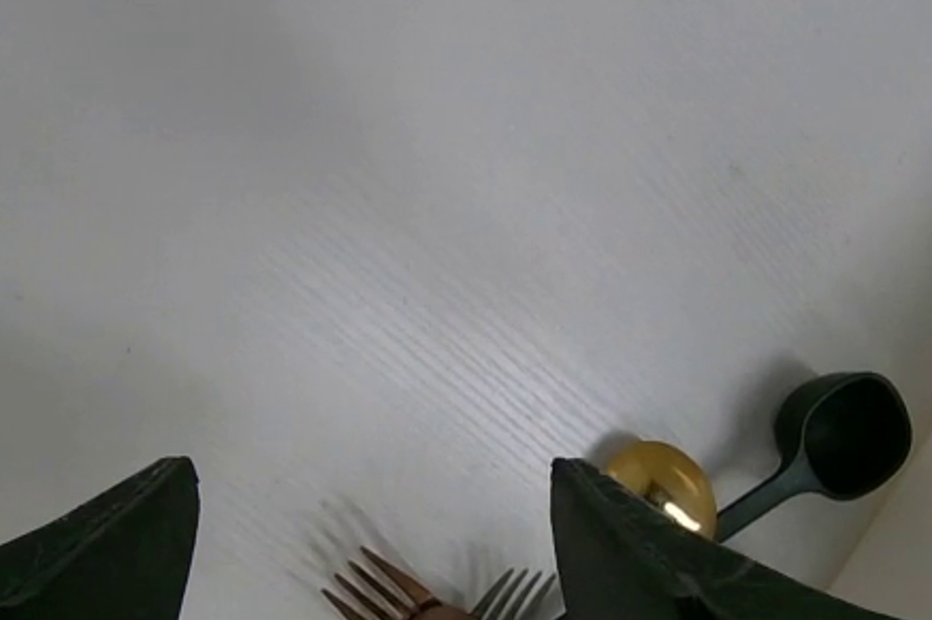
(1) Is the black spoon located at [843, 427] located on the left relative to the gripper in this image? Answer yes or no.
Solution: No
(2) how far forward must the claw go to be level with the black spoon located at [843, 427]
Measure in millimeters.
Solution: 103 mm
